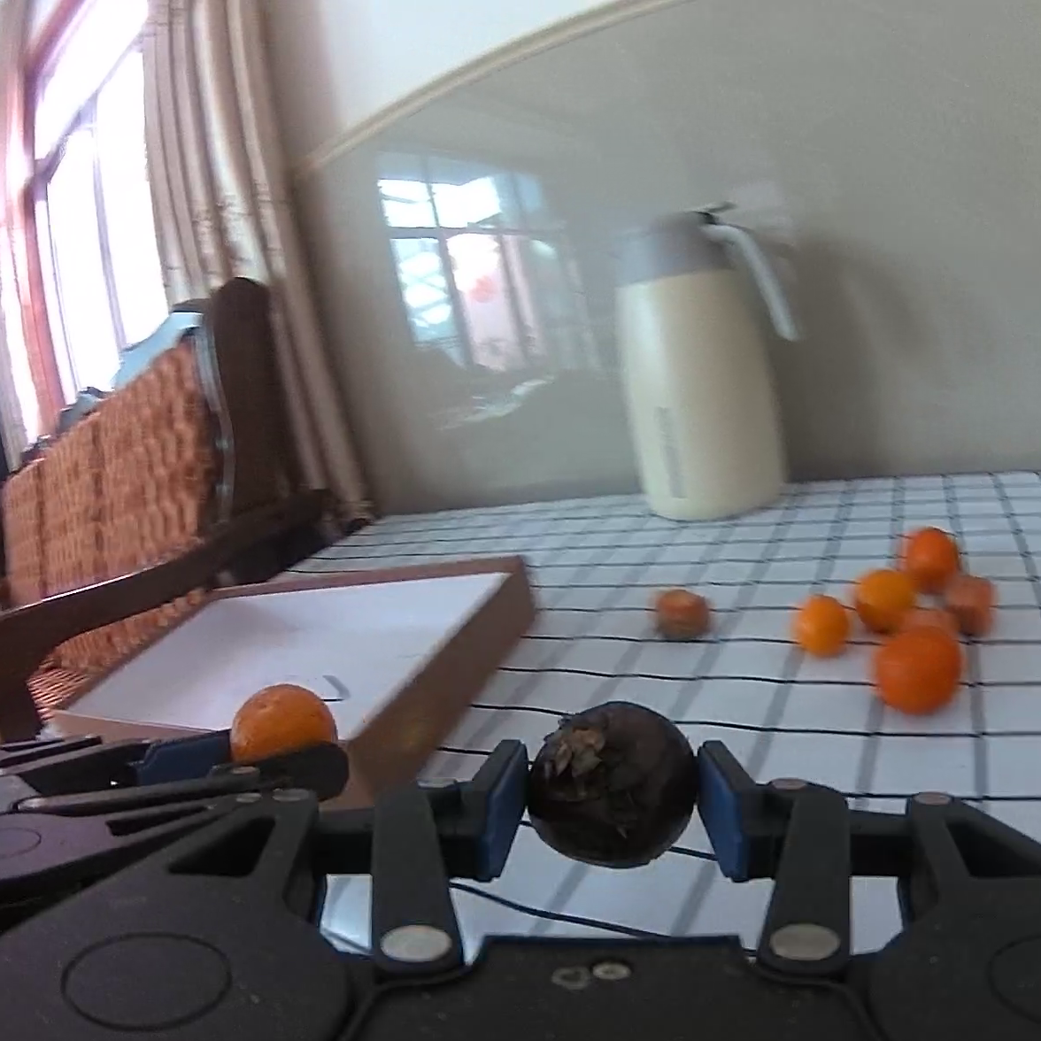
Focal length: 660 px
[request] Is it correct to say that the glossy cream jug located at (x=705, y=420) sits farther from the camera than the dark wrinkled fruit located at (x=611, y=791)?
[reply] Yes.
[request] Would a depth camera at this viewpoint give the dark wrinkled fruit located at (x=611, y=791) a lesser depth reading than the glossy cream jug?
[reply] Yes.
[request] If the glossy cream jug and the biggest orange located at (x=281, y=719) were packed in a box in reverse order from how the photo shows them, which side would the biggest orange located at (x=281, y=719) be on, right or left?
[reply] Right.
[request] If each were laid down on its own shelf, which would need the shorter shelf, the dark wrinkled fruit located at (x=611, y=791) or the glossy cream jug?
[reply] The dark wrinkled fruit.
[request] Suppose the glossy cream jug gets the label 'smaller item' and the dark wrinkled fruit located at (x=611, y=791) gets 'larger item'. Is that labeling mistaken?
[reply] Yes.
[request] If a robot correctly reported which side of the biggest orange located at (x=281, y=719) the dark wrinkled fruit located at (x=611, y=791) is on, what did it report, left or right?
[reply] Right.
